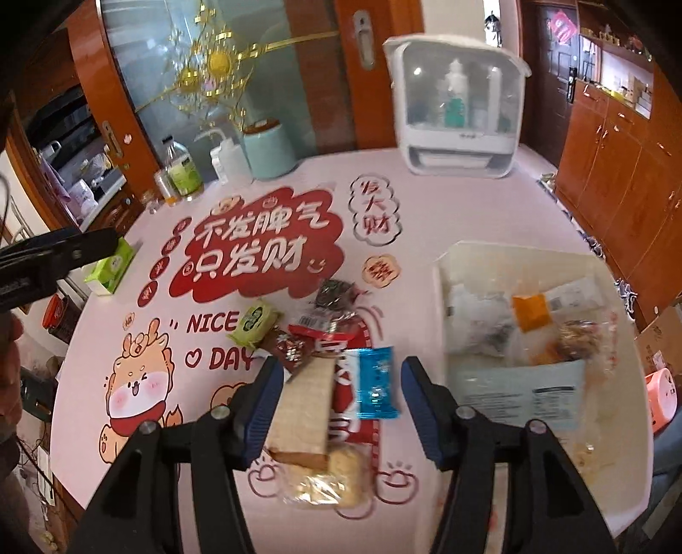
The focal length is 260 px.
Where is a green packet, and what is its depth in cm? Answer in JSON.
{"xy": [255, 326], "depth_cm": 30.6}
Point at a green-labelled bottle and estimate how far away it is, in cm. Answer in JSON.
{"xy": [183, 171], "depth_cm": 53.0}
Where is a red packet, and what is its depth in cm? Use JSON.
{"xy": [324, 333], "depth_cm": 30.4}
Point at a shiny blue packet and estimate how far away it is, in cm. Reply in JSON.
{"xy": [377, 382], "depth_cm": 24.3}
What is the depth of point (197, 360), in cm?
30.6
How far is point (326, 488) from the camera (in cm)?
18.0
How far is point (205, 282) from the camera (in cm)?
39.0
